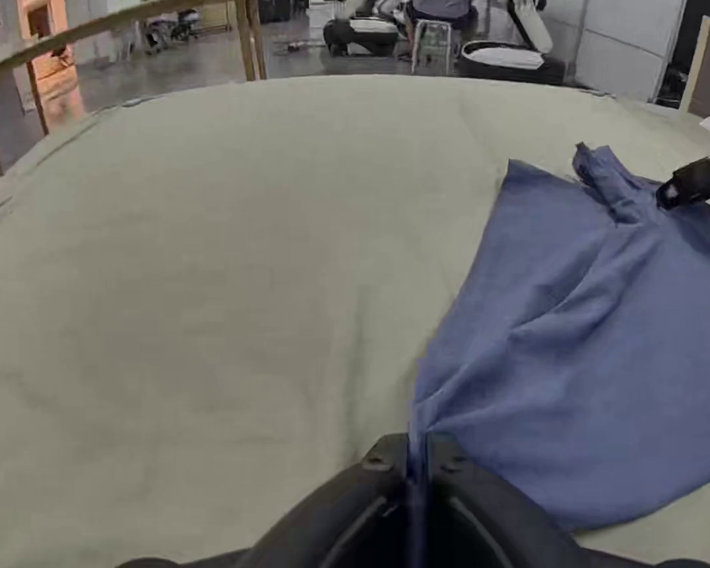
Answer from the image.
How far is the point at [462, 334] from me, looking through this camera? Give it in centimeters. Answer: Approximately 23.7 centimeters
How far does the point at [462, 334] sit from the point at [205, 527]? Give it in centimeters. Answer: Approximately 19.3 centimeters
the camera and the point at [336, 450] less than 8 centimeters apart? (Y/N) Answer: N
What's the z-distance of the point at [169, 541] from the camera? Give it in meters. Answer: Approximately 0.155 meters
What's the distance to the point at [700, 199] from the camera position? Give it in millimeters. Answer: Approximately 323 millimeters
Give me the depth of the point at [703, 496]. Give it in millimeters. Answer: Approximately 133 millimeters
